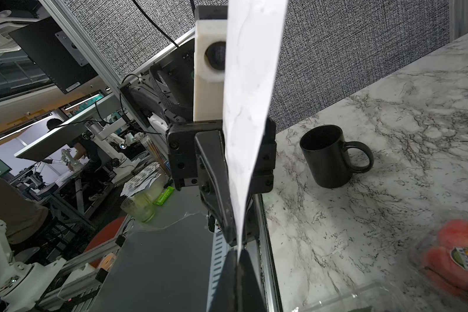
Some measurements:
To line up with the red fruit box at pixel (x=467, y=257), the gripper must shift right.
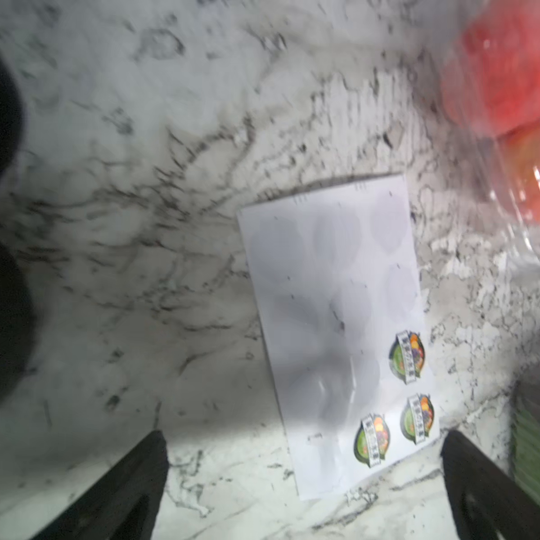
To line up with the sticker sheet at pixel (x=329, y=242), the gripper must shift right.
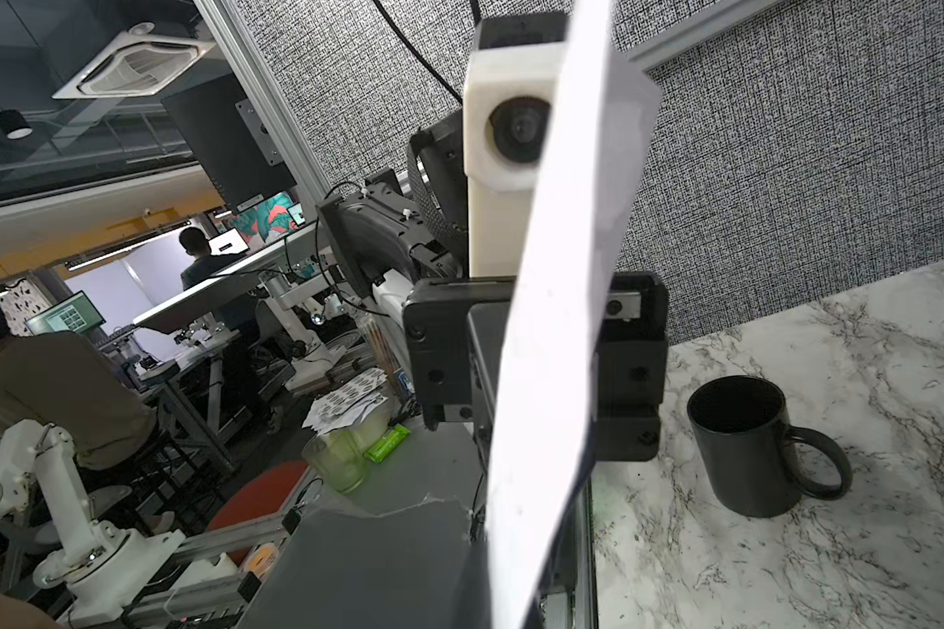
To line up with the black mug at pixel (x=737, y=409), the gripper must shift right.
